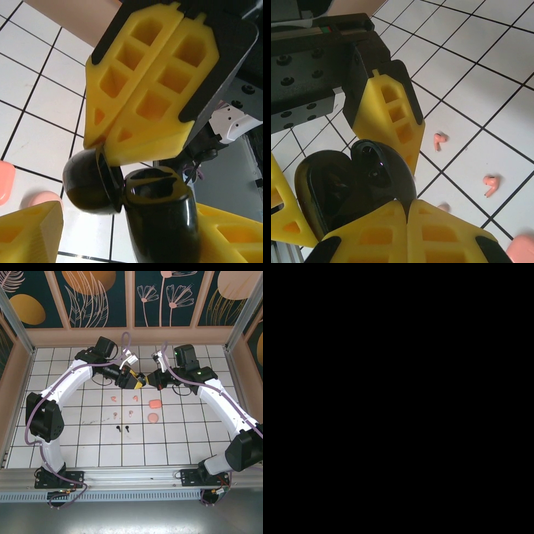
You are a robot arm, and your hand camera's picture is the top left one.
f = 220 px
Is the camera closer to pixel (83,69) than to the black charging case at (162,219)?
no
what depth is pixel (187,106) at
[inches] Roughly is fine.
~3 in
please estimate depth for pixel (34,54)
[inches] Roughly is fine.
~17 in
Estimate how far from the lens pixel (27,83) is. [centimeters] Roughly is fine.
~39 cm
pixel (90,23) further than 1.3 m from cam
no
